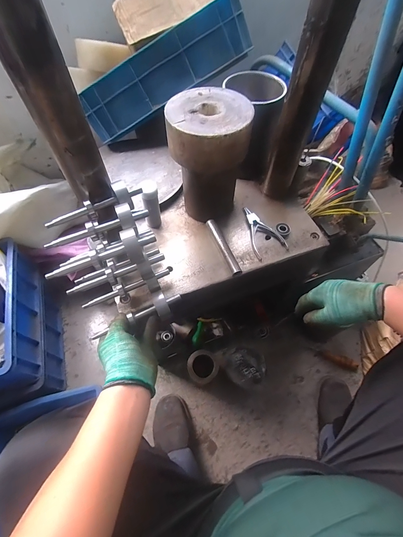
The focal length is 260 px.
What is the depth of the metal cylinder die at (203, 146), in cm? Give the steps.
Endpoints: (215, 86), (195, 220)
True size ≈ 26.9 cm
Apparent size = √((215 − 195)² + (220 − 86)²) = 135 px
Distance = focal length × true size / apparent size = 260 × 26.9 / 135 = 51.8 cm
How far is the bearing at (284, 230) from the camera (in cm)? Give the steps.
Endpoints: (277, 224), (289, 235)
True size ≈ 3.6 cm
Apparent size = √((289 − 277)² + (235 − 224)²) = 16 px
Distance = focal length × true size / apparent size = 260 × 3.6 / 16 = 58.5 cm
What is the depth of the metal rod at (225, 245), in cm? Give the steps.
Endpoints: (209, 220), (238, 275)
True size ≈ 13.0 cm
Apparent size = √((238 − 209)² + (275 − 220)²) = 62 px
Distance = focal length × true size / apparent size = 260 × 13.0 / 62 = 54.5 cm
